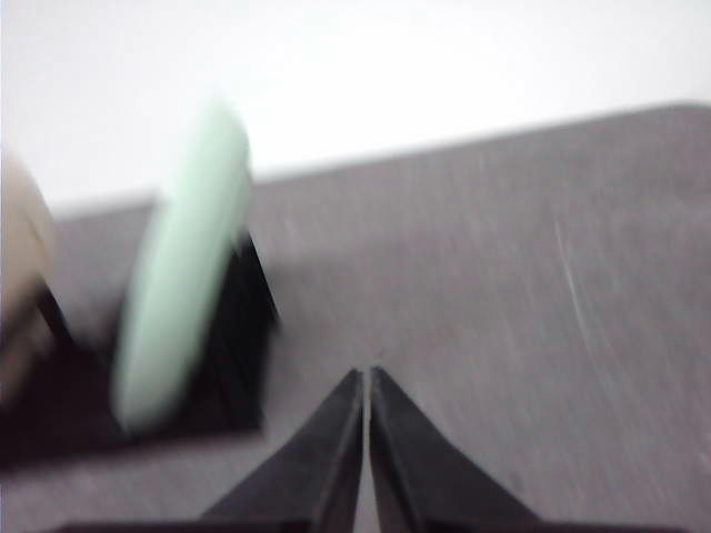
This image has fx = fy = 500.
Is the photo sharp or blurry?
Blurry
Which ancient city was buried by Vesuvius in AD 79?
Pompeii was buried when Vesuvius erupted in AD 79.
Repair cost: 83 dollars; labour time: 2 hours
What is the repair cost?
83 dollars
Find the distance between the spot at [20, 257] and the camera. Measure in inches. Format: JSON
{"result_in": 14.1}
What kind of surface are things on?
a flat grey surface
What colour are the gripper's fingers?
black
